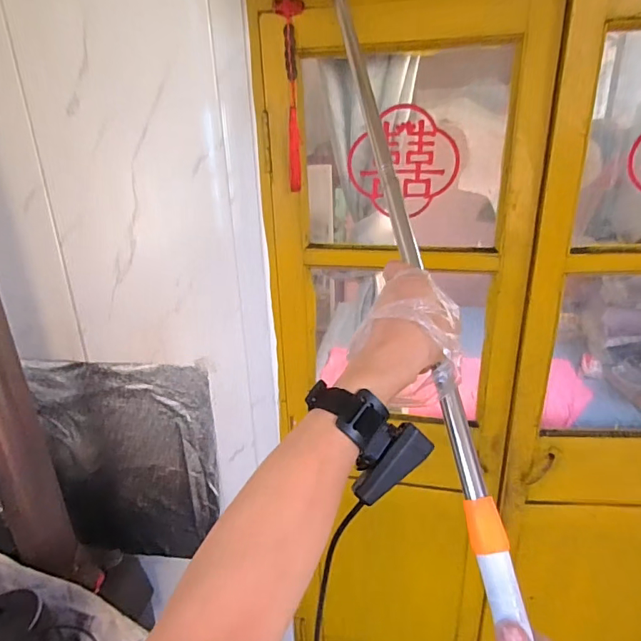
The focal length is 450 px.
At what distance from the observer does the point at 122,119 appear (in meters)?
0.89

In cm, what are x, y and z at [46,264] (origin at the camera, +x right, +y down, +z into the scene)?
(-63.2, -12.9, 104.6)

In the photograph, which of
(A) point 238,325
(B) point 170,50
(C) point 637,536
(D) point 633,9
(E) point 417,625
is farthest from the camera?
(E) point 417,625

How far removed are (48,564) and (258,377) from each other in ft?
2.26

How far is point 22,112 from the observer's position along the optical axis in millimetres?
922

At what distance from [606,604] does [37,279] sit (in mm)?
1663

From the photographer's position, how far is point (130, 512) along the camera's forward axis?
1.27 meters

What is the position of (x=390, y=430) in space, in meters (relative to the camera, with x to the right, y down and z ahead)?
(0.054, 0.085, 0.350)

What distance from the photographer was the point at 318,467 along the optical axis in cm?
30.6

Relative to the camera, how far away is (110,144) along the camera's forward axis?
0.91 metres

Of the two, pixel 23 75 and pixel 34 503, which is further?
pixel 34 503

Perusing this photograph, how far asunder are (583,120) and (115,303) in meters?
0.98

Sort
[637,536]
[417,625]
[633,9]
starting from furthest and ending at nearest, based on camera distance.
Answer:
[417,625] → [637,536] → [633,9]

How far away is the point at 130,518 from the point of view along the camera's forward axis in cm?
127.3

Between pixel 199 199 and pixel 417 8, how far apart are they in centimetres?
51.6

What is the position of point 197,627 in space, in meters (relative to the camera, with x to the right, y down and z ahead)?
(-0.066, 0.166, 0.244)

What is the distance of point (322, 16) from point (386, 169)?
1.483ft

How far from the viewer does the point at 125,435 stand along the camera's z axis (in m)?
1.19

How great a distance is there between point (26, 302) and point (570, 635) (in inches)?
65.89

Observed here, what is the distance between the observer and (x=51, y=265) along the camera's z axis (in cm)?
104.0

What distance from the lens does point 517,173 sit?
77.9 cm
